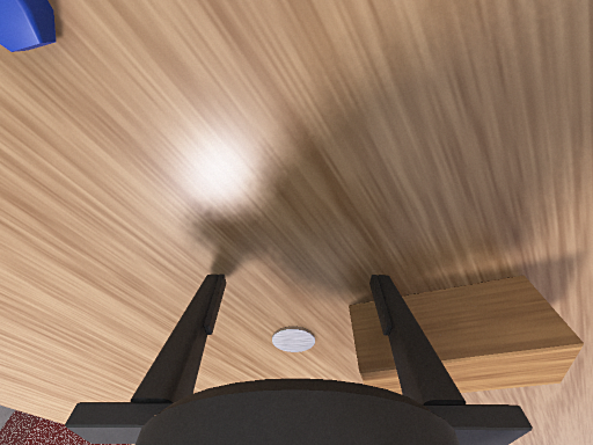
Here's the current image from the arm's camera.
Prompt: So how far away from us is the coin in this picture? Round it.
Response: 15 centimeters.

Prompt: With a tolerance of 4 centimeters, is the gripper pointed at the coin? Write 1 for yes and 0 for no.
Response: 0

Prompt: From the wrist camera view, how far is the block from the fingertips? Round it.
Response: 8 centimeters.

Prompt: Could you tell me how far to the left or right point (11, 396) is from the fingers? Round it.
Response: 24 centimeters left.

Prompt: Tell me how far into the scene point (11, 396) sits, measured from the camera. Round it.
Response: 22 centimeters.

